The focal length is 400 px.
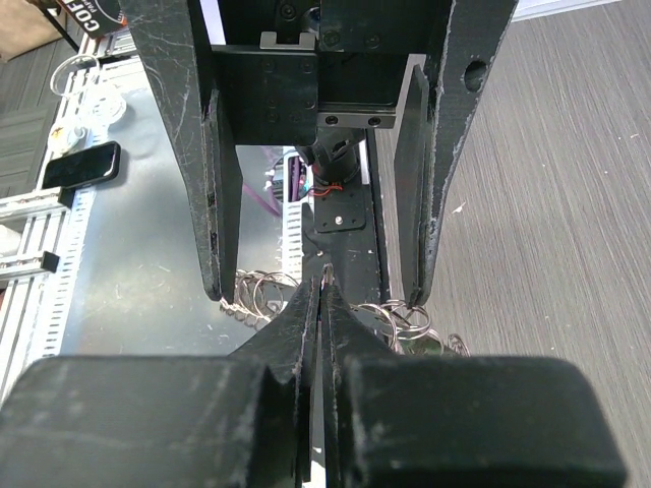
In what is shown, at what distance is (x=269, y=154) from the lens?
2.042 feet

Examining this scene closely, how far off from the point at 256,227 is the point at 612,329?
453mm

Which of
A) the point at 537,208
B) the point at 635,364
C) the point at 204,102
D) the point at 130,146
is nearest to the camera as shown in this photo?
the point at 204,102

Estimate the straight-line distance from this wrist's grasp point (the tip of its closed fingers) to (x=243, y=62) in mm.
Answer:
91

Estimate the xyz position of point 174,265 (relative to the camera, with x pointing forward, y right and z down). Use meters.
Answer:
(0.578, -0.222, 0.032)

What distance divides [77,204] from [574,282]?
74.4cm

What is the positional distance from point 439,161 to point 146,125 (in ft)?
2.297

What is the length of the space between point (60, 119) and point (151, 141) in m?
0.213

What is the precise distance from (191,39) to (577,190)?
0.520 meters

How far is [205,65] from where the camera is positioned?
5.07 inches

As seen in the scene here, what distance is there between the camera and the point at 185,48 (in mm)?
119

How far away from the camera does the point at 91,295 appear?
589mm

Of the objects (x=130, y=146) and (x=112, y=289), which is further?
(x=130, y=146)

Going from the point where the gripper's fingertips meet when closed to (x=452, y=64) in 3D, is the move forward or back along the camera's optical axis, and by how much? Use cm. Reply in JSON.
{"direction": "back", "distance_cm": 2.6}

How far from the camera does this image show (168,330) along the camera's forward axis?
0.539 metres

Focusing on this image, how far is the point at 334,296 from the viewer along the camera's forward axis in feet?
0.406

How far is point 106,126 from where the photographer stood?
28.59 inches

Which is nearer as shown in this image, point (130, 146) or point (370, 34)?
point (370, 34)

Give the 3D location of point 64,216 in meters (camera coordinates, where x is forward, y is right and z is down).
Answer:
(0.661, -0.440, -0.046)

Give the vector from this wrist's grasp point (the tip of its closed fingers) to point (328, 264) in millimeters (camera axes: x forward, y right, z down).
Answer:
(373, 4, 10)

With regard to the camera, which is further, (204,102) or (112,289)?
(112,289)

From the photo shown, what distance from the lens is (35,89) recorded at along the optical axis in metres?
2.128

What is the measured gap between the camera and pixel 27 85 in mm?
2160

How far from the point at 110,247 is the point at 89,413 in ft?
2.185

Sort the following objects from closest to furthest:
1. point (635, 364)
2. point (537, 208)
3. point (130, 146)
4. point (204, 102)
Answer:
1. point (204, 102)
2. point (635, 364)
3. point (537, 208)
4. point (130, 146)

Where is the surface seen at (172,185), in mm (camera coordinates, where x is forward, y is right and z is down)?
(638, -249, -93)

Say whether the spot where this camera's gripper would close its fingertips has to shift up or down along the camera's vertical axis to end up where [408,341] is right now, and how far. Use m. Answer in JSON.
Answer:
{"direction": "down", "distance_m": 0.095}
